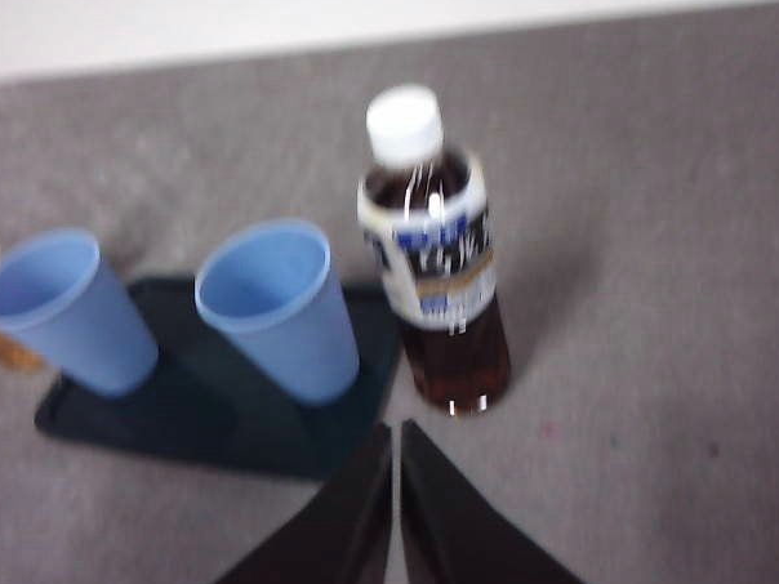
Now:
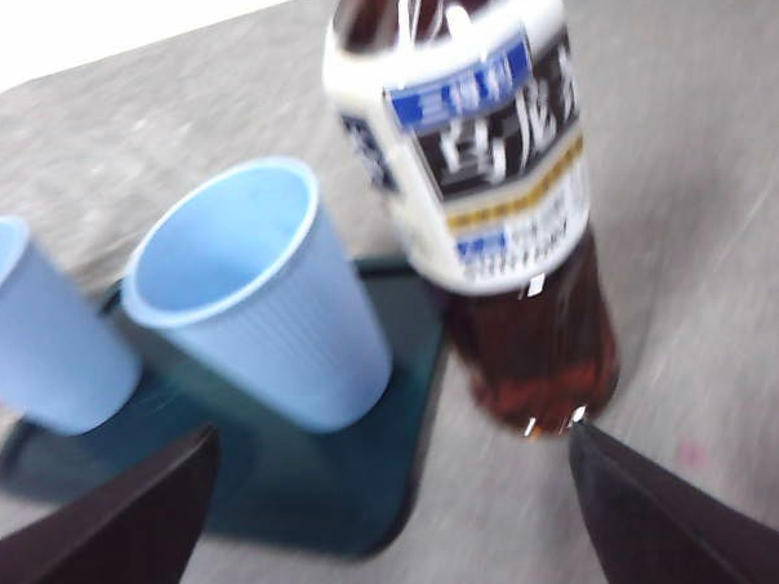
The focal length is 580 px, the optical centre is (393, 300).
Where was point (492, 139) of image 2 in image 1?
[445, 254]
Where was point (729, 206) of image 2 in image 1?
[591, 277]
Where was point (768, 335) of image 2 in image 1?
[601, 364]
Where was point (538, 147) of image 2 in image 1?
[468, 260]
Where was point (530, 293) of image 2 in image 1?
[458, 332]
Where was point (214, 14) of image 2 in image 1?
[209, 48]
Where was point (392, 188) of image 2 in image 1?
[387, 268]
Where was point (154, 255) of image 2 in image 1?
[212, 282]
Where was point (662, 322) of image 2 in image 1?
[540, 351]
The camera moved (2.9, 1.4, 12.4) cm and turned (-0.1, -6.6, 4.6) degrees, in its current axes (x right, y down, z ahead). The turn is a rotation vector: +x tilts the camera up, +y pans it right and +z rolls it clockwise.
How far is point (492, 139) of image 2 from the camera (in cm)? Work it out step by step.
Match in image 1: (445, 254)
Lens distortion: small
Without the rotation = (445, 254) rotated by (0.1, 6.6, -4.6) degrees = (509, 245)
Shift in y = 245 - 139 = 106 px
Pixels from centre = 245 - 300 = -55 px
Depth = (focal length × move down - pixels from centre × move ahead) / shift = (580 × 1.4 - (-55) × 12.4) / 106 = (812 - (-682)) / 106 = 1494 / 106 = 14.1 cm
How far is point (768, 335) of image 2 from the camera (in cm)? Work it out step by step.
Match in image 1: (601, 364)
Lens distortion: small
Without the rotation = (601, 364) rotated by (0.1, 6.6, -4.6) degrees = (685, 346)
Shift in x = 685 - 768 = -83 px
Pixels from centre = 685 - 393 = 292 px
Depth = (focal length × move right - pixels from centre × move ahead) / shift = (580 × 2.9 - 292 × 12.4) / (-83) = (1682 - 3620.8) / (-83) = -1938.8 / (-83) = 23.4 cm
